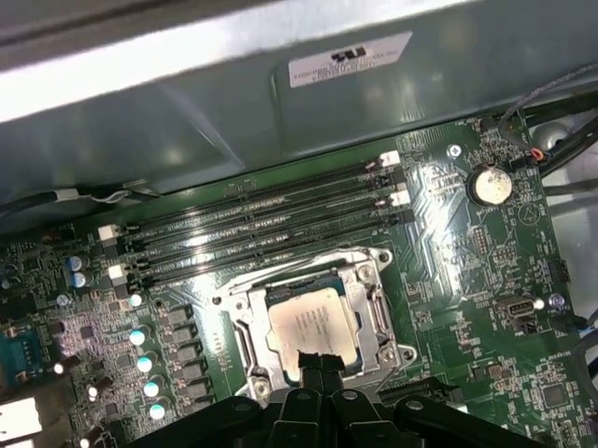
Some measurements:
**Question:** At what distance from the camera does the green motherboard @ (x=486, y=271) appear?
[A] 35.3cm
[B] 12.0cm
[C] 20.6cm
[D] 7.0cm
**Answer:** [C]

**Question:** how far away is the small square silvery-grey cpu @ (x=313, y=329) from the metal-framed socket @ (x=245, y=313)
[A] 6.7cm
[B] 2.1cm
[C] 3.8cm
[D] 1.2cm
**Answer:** [C]

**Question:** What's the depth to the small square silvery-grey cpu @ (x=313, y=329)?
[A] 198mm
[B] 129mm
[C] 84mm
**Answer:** [A]

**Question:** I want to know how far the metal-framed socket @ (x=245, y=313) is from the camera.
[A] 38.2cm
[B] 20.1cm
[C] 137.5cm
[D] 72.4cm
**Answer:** [B]

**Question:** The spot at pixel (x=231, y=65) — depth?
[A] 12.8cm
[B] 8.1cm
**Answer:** [B]

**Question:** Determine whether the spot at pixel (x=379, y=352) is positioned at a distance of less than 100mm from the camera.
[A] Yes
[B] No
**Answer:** [B]

